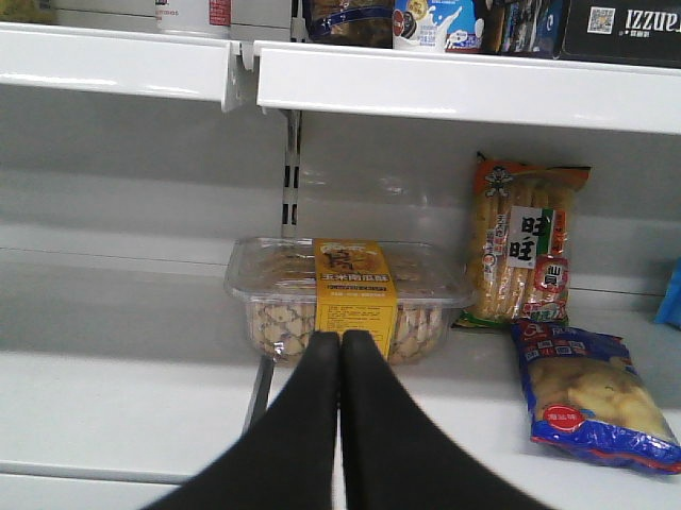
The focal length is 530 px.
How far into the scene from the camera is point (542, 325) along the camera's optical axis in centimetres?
56.8

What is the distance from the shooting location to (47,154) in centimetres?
65.0

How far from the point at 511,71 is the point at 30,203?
633mm

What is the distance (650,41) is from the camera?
0.922 feet

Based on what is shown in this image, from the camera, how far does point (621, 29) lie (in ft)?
0.917

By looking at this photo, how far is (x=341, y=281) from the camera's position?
0.490 metres

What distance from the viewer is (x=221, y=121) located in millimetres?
635

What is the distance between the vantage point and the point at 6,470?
38.4 centimetres

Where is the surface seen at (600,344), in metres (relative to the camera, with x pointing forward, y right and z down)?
(0.528, 0.259, 0.106)

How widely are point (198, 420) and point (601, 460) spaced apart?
0.321 m

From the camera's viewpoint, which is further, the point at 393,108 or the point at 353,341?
the point at 393,108

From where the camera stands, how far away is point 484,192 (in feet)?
2.020

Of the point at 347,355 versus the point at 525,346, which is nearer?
the point at 347,355

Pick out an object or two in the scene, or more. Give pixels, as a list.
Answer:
- clear biscuit tray (346, 299)

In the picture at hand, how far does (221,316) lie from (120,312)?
0.112 metres

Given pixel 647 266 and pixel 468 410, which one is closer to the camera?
pixel 468 410

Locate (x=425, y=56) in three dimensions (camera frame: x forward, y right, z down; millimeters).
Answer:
(260, 42, -90)

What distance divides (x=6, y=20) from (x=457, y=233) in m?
0.531
